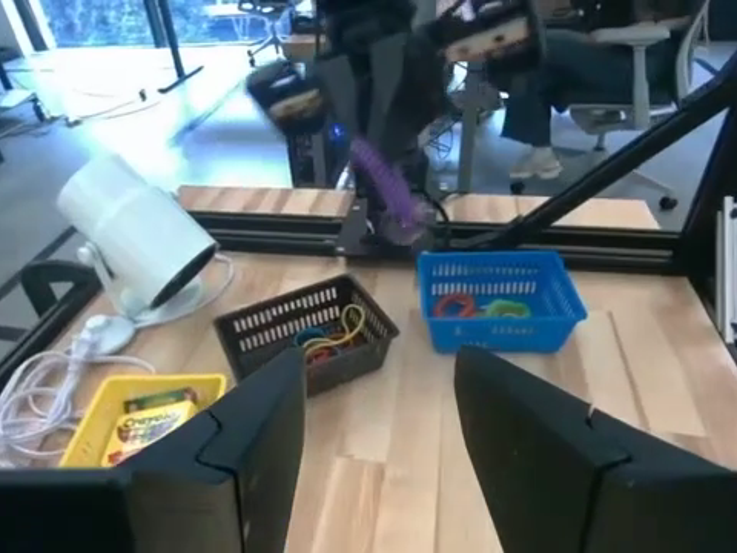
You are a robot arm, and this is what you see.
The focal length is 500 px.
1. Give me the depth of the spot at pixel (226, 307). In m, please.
0.594
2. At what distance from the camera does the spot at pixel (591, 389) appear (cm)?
47.7
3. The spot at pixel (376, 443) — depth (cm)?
43.7
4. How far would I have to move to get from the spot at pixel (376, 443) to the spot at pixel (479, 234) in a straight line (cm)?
34.7
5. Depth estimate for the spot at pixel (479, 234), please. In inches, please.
26.8
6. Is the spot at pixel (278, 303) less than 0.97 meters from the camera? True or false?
True
